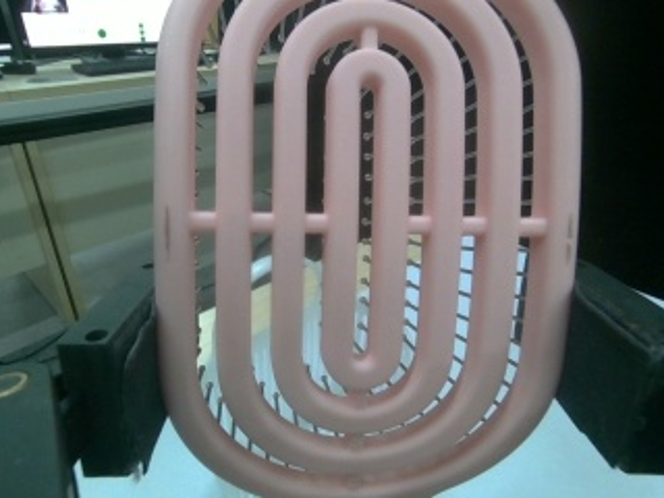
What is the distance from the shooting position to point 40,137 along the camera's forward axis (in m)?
0.822

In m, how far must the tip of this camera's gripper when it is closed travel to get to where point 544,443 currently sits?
0.299

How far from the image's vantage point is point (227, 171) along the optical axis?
0.235ft

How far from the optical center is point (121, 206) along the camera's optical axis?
4.592 ft

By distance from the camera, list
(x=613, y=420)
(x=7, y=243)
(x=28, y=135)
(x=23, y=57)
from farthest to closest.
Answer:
(x=23, y=57), (x=7, y=243), (x=28, y=135), (x=613, y=420)

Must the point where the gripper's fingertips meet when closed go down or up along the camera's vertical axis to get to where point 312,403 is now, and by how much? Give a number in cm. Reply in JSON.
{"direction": "down", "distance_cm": 1.9}

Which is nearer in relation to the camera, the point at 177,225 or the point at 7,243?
the point at 177,225

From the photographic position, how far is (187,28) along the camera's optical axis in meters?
0.073

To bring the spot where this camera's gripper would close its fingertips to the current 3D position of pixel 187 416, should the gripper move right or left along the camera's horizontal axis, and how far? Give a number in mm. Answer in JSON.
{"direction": "left", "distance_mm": 30}

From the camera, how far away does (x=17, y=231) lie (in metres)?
1.199

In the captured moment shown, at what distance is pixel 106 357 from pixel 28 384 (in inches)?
0.41

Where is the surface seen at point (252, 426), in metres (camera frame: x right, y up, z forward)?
(-0.014, -0.031, 0.078)

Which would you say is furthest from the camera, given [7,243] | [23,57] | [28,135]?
[23,57]

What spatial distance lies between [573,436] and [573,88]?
342 millimetres

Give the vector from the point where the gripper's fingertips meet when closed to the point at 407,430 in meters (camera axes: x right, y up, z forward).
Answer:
(0.009, -0.025, -0.032)

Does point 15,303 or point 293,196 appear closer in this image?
point 293,196

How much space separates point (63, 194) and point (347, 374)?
1.434 meters

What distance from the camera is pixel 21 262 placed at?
1232mm

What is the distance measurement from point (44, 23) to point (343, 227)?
1671mm

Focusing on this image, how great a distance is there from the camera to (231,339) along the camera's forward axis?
2.96 inches

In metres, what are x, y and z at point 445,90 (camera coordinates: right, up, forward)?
(0.019, 0.026, 0.075)

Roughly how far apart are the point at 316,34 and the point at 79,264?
63.04 inches

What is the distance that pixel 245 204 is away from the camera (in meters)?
0.073

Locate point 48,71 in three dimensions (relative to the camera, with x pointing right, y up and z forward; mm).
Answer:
(-846, 530, 1302)

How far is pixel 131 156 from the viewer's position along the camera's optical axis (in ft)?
4.469

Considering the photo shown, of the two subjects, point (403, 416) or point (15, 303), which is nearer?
point (403, 416)

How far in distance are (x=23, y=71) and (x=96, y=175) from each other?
1.177 feet
